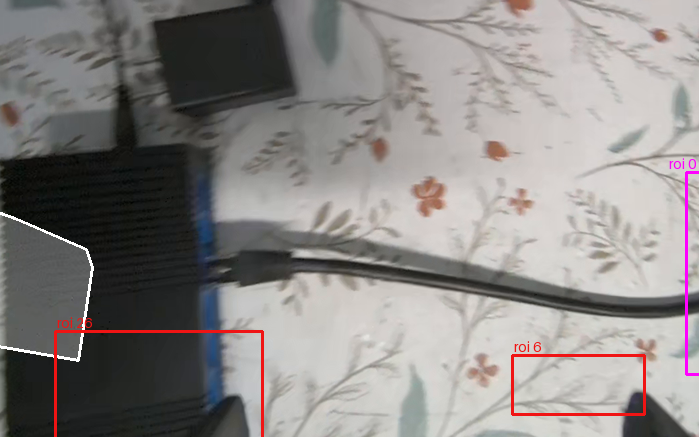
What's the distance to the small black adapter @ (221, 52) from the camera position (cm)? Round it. 19 cm
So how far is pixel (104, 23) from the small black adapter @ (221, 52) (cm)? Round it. 6 cm
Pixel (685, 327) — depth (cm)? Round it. 21 cm
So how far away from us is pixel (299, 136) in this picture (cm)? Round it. 22 cm
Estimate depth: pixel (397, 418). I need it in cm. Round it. 21 cm
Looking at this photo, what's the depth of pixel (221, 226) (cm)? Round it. 22 cm
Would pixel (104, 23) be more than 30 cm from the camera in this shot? No
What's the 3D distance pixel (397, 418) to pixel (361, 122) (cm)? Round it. 13 cm
